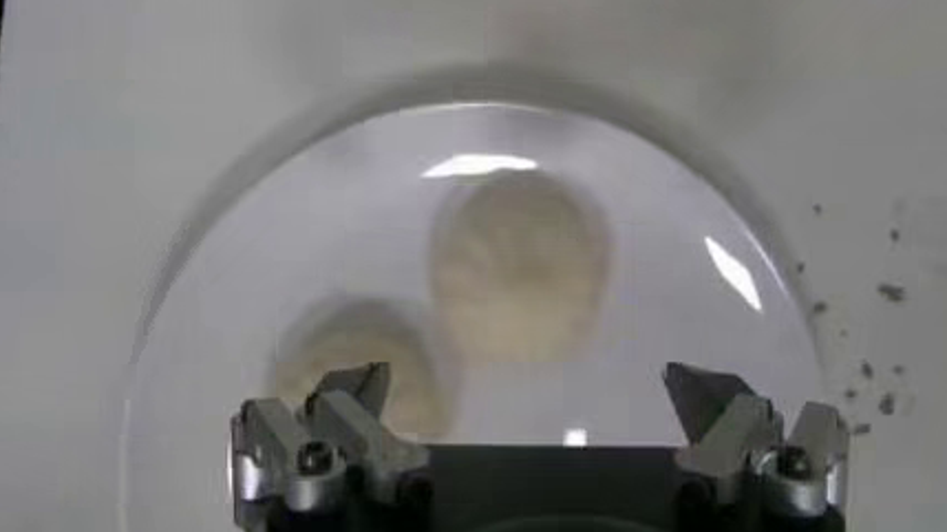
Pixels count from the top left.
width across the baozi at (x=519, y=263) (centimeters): 8.4
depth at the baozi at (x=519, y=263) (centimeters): 34.1
